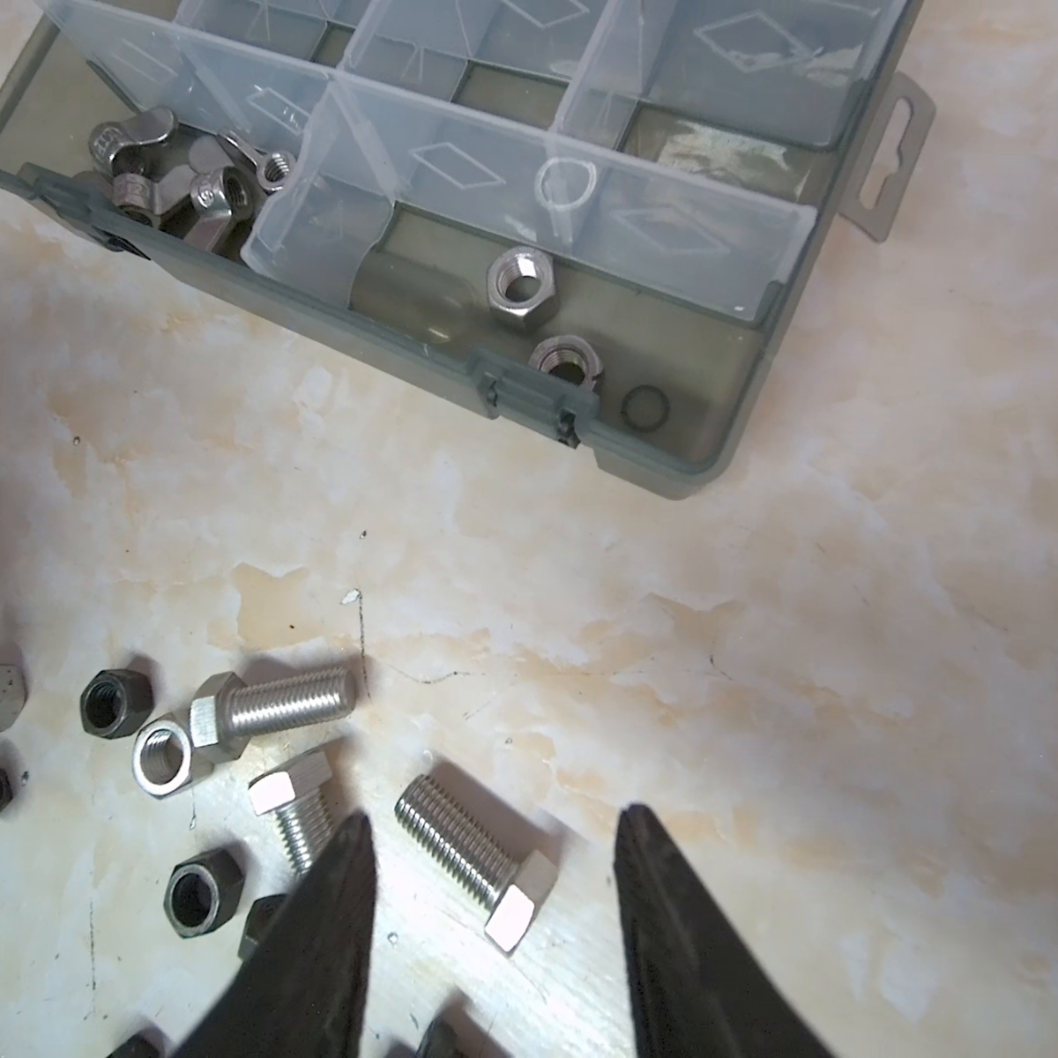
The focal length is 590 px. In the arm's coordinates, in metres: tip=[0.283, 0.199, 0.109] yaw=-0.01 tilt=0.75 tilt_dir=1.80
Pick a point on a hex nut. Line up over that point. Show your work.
Hex nut: pixel (518, 285)
Where the gripper would land: (558, 757)
Error right in the picture ≈ -0.009 m
Error up in the picture ≈ 0.153 m
Picture right, in the arm's axes = (cos(yaw), sin(yaw)) = (cos(-0.01), sin(-0.01)) = (1.000, -0.010)
Picture up, in the arm's axes = (-sin(yaw), cos(yaw)) = (0.010, 1.000)
Move = error right · picture right + error up · picture up = -0.009 · (1.000, -0.010) + 0.153 · (0.010, 1.000) = (-0.007, 0.153) m
Target = tip + move = (0.283, 0.199) + (-0.007, 0.153) = (0.276, 0.352) m
Distance to move = √((-0.007)² + 0.153²) = 0.153 m
Lined up before the move (within 0.02 m)? 0.153 ≥ 0.02, so no
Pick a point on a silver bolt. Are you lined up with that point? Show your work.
Silver bolt: pixel (476, 860)
Where the gripper would land: (558, 757)
Error right in the picture ≈ -0.024 m
Error up in the picture ≈ -0.024 m
Picture right, in the arm's axes = (cos(yaw), sin(yaw)) = (cos(-0.01), sin(-0.01)) = (1.000, -0.010)
Picture up, in the arm's axes = (-sin(yaw), cos(yaw)) = (0.010, 1.000)
Move = error right · picture right + error up · picture up = -0.024 · (1.000, -0.010) + (-0.024) · (0.010, 1.000) = (-0.024, -0.024) m
Target = tip + move = (0.283, 0.199) + (-0.024, -0.024) = (0.259, 0.175) m
Distance to move = √((-0.024)² + (-0.024)²) = 0.034 m
Lined up (within 0.02 m)? 0.034 ≥ 0.02, so no
